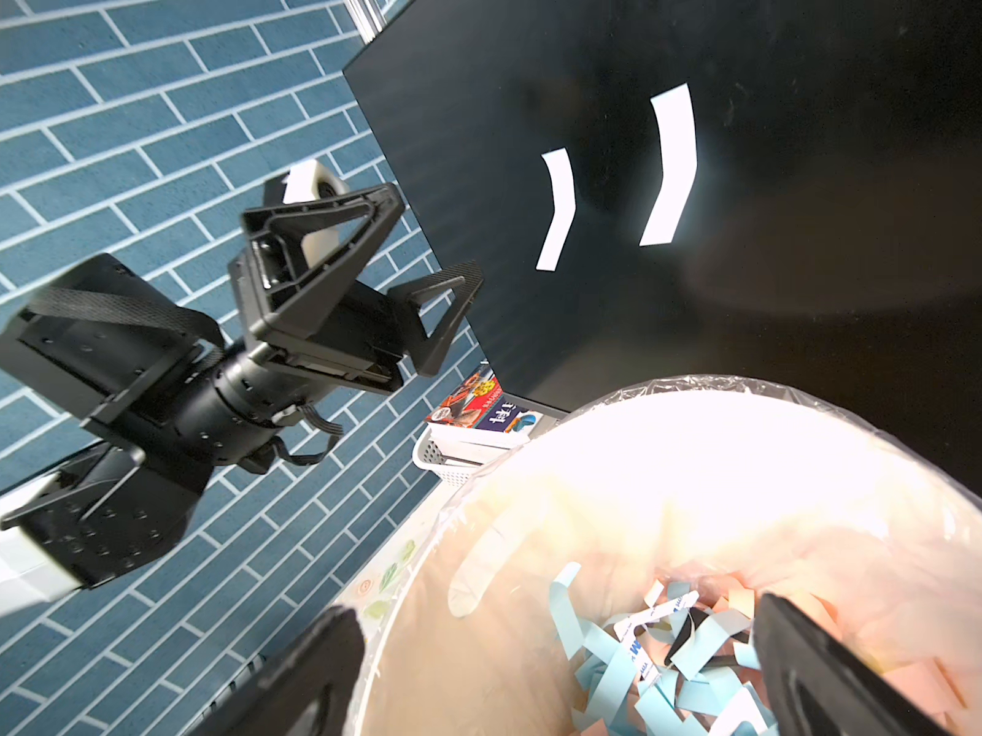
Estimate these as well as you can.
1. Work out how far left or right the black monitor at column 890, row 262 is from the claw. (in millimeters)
Right: 157 millimeters
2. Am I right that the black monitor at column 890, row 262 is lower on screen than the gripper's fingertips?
No
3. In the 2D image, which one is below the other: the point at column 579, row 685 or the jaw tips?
The point at column 579, row 685
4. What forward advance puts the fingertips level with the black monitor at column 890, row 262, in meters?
About 0.131 meters
